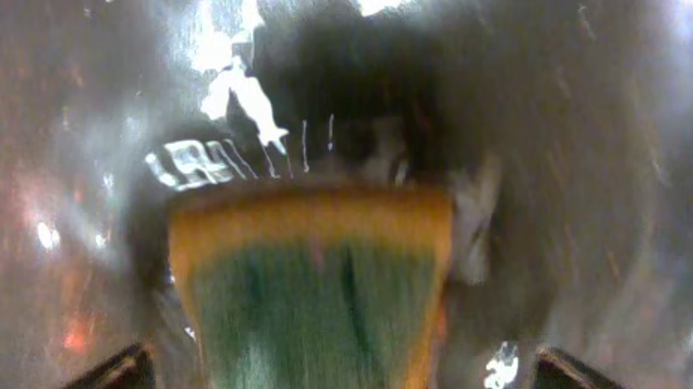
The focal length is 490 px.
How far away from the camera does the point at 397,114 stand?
9.5cm

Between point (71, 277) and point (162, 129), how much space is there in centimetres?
4.1

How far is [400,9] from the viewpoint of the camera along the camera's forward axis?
9.4 centimetres

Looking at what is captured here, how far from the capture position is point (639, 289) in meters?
0.11

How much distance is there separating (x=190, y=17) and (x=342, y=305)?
62mm

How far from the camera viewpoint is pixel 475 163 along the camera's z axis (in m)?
0.10

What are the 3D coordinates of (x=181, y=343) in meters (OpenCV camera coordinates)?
(-0.037, 0.034, 0.109)

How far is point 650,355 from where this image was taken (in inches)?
4.52

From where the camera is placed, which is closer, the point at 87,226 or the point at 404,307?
the point at 404,307

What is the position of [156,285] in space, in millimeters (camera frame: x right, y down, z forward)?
(-42, 20, 106)

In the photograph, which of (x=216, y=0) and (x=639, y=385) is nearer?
(x=216, y=0)

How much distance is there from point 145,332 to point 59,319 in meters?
0.02

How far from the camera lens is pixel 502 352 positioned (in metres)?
0.11

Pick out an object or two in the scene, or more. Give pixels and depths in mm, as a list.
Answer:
- sponge (310,316): 78 mm

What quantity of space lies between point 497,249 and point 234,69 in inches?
2.58

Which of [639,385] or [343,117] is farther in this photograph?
[639,385]

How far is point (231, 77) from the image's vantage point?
9.2 centimetres

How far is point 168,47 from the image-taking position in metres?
0.10
